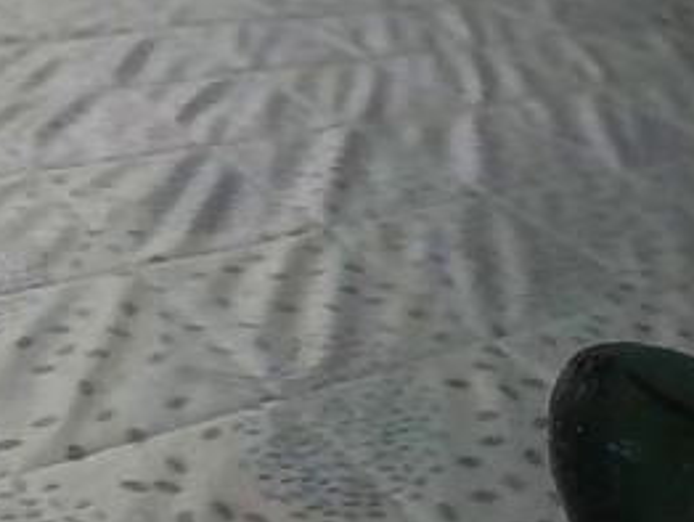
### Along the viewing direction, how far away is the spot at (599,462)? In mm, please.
100

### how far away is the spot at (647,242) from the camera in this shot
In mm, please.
533

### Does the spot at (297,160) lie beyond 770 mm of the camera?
no

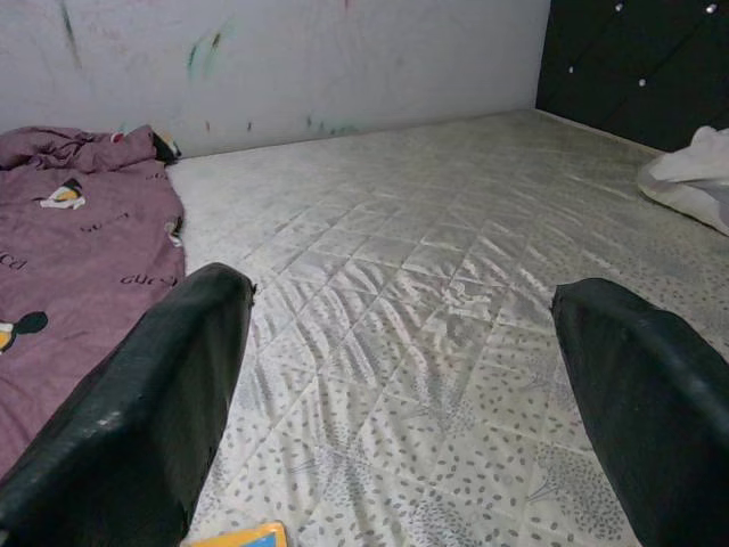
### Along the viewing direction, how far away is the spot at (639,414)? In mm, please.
75

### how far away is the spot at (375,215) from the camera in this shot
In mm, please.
984

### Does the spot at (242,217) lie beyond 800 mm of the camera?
yes

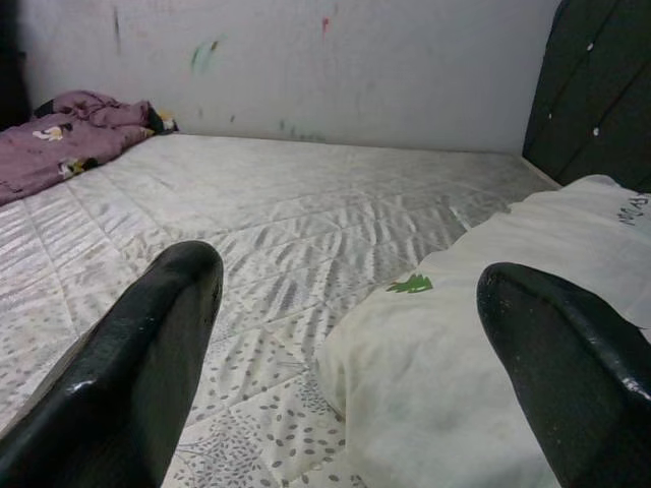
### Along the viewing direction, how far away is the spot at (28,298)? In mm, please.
567

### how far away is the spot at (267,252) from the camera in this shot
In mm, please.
711

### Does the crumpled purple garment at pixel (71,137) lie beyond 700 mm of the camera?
yes

